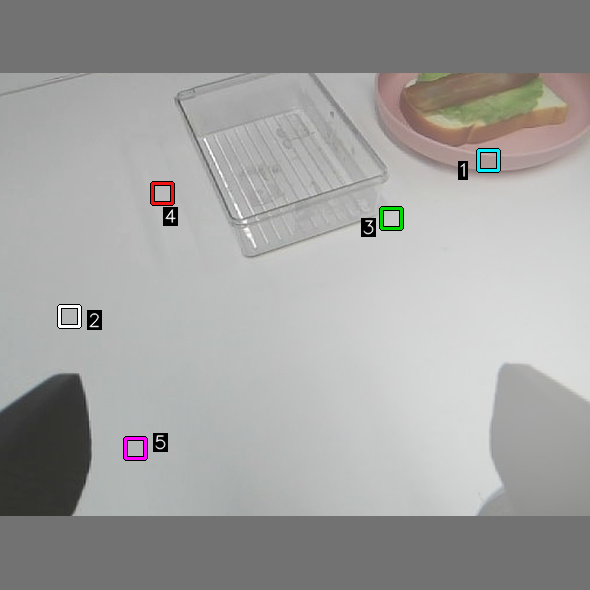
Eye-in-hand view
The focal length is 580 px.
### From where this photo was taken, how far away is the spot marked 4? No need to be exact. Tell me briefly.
Maybe 52 centimetres.

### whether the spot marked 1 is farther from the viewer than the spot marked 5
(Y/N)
Y

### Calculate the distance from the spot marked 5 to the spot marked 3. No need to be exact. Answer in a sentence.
That's roughly 27 centimetres.

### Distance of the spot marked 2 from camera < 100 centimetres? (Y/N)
Y

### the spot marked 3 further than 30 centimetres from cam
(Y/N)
Y

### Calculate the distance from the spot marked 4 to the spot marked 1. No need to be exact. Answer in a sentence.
I'd say 29 centimetres.

